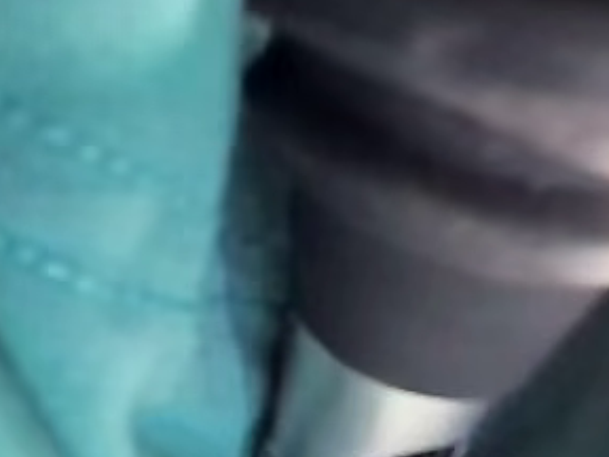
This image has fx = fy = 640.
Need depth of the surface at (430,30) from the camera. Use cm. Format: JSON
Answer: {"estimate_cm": 7.0}
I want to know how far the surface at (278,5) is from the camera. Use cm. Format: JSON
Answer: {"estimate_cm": 7.2}
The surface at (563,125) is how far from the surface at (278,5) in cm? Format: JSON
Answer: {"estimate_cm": 3.3}
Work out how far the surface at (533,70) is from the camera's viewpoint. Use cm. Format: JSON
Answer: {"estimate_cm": 7.1}
